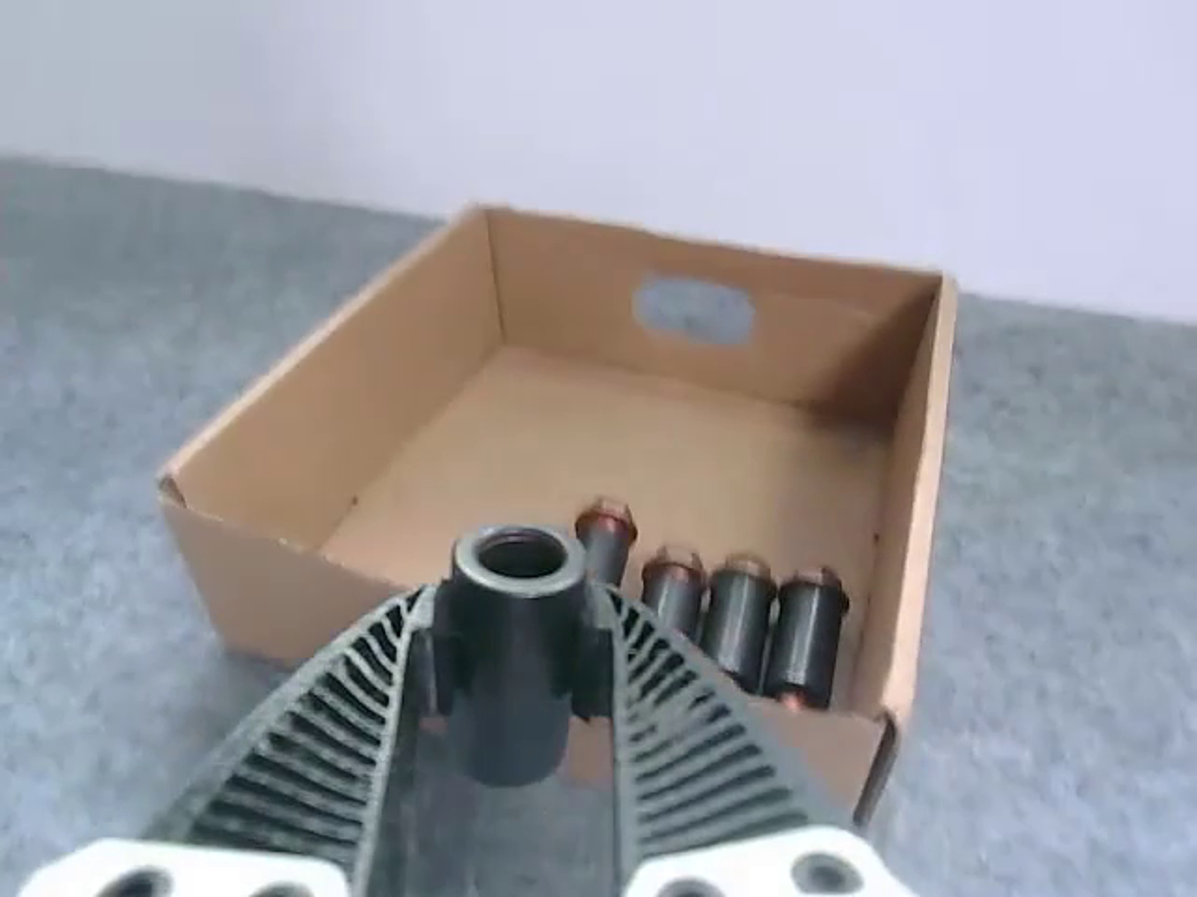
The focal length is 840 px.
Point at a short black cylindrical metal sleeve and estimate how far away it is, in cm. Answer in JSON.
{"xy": [513, 593], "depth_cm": 11.0}
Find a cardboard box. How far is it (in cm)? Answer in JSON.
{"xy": [492, 384], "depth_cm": 35.2}
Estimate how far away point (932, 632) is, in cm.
25.9
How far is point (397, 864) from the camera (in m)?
0.084
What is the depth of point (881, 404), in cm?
33.3
